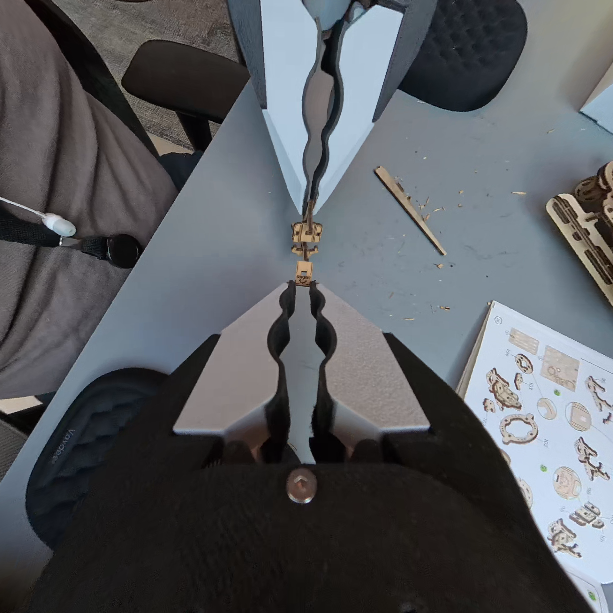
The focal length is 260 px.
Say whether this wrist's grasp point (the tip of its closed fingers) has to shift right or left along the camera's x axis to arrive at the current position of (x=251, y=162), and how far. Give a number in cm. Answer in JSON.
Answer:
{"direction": "left", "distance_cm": 4.7}

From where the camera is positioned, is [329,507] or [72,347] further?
[72,347]

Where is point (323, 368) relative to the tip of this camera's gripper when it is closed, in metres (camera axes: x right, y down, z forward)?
(0.007, 0.033, -0.072)

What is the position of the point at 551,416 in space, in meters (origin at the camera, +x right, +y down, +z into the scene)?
(0.180, 0.081, 0.189)

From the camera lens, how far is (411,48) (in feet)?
0.399

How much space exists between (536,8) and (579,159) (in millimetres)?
168

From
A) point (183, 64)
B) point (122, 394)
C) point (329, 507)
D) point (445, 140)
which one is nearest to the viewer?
point (329, 507)

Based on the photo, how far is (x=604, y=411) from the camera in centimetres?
19.4

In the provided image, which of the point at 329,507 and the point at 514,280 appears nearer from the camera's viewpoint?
the point at 329,507

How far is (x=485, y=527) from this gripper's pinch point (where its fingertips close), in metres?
0.124

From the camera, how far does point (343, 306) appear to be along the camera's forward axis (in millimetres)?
111

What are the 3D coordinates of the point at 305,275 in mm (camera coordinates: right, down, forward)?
(0, -19, 157)

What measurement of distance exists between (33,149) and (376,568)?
28.4 cm

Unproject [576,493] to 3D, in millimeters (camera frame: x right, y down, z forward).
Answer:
(186, 129, 177)

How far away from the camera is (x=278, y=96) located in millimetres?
130

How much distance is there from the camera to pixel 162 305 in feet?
0.687

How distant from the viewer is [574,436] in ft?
0.612

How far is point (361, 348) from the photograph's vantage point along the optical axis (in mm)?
89

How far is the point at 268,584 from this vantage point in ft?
0.128

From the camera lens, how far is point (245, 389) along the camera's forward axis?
74 millimetres

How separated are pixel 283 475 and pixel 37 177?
0.257m

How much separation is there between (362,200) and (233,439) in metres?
0.216

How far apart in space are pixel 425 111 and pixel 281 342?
0.871 ft

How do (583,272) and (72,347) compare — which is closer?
(583,272)

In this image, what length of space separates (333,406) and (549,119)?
0.341 metres

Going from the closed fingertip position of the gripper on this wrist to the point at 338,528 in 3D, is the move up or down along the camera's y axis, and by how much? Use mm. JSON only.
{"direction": "down", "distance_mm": 52}

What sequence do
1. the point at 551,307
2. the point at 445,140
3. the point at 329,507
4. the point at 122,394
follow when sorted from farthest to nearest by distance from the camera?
the point at 445,140 → the point at 551,307 → the point at 122,394 → the point at 329,507
